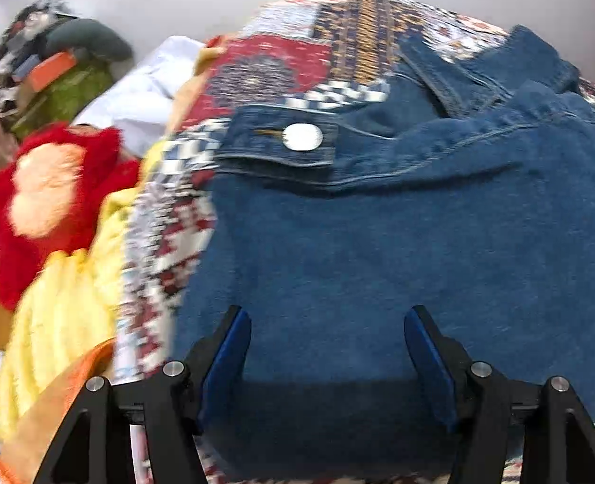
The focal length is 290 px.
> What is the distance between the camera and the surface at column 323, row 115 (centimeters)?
15.5 centimeters.
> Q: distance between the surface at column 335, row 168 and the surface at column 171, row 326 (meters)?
0.130 meters.
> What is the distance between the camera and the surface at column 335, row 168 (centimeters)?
16.3 centimeters.
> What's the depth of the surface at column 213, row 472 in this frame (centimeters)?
10.1 centimeters.
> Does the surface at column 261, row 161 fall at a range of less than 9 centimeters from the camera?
Nope.
